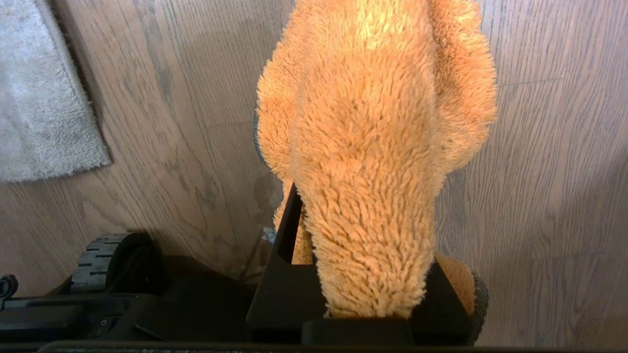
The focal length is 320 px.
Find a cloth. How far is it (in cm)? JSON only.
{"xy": [51, 141], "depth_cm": 46.3}
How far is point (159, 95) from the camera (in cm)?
45.1
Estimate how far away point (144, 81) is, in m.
0.444
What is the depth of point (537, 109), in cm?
45.8
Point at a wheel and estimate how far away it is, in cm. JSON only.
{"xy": [108, 251], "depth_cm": 44.7}
